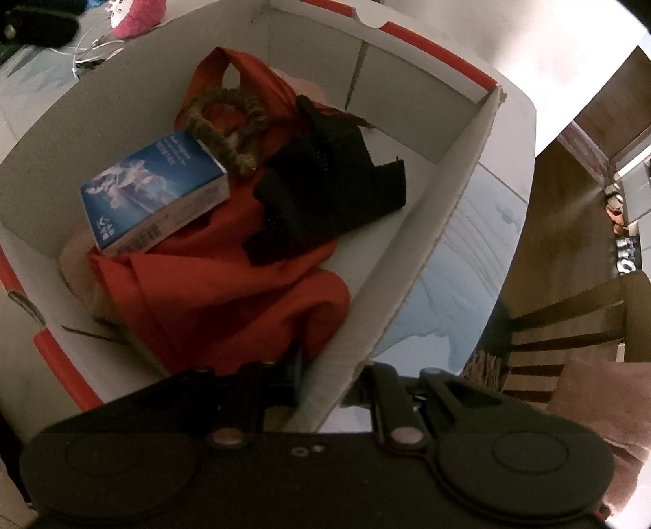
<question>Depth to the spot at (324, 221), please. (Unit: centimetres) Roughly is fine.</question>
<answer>~17 centimetres.</answer>
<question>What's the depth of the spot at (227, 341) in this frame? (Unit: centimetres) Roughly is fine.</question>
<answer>~14 centimetres.</answer>
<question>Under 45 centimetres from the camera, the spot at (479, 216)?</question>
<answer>Yes.</answer>
